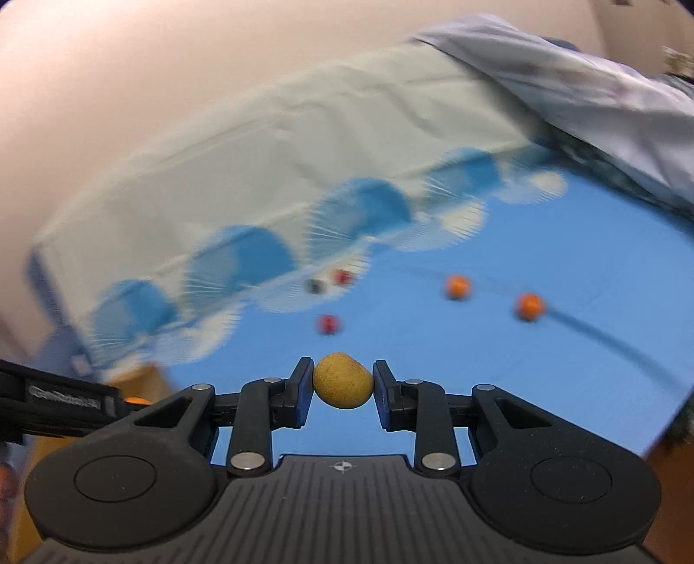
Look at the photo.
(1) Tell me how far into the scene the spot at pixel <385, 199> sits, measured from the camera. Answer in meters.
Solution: It's about 0.719 meters away.
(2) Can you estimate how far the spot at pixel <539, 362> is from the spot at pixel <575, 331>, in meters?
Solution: They're about 0.078 meters apart.
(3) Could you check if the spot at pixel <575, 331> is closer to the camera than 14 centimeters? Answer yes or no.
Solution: no
